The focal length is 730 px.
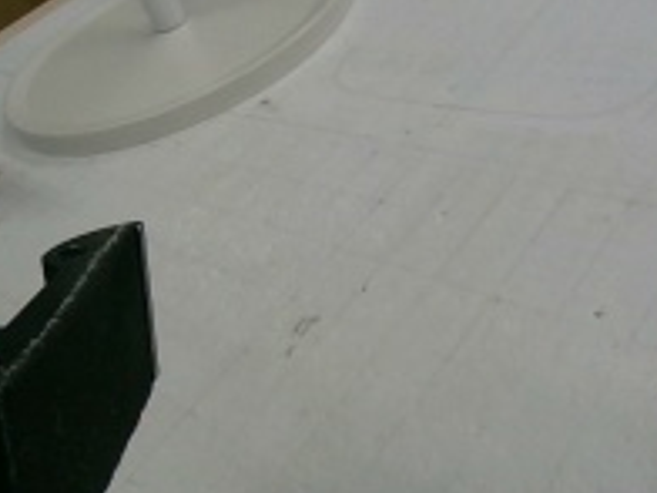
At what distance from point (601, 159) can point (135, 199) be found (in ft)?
0.605

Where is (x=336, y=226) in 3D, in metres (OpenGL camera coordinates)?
(0.003, 0.007, -0.249)

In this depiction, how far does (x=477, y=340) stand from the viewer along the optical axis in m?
0.193

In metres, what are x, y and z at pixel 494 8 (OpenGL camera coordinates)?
(0.075, 0.108, -0.326)

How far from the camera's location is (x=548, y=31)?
0.973ft

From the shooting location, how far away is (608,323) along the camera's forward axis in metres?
0.183

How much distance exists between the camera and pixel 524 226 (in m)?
0.218

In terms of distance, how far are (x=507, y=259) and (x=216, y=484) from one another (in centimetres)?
10.1

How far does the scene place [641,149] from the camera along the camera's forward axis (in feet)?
0.742

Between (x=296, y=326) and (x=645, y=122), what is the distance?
0.428 feet

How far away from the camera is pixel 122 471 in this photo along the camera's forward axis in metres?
0.200

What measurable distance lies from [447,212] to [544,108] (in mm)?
60

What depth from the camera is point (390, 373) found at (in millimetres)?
194

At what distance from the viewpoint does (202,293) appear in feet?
0.804

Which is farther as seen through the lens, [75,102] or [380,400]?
[75,102]

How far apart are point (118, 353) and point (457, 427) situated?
105 mm

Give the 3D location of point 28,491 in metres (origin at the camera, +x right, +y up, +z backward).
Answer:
(-0.029, -0.023, -0.070)

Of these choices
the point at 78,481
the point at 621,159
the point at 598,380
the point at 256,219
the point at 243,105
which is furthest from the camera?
the point at 243,105

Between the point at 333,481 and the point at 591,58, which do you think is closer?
the point at 333,481

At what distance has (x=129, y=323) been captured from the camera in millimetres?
97

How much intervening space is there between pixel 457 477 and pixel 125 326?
0.326 feet

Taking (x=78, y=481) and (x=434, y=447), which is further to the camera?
(x=434, y=447)

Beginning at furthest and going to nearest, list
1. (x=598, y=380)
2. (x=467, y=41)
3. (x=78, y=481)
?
(x=467, y=41), (x=598, y=380), (x=78, y=481)
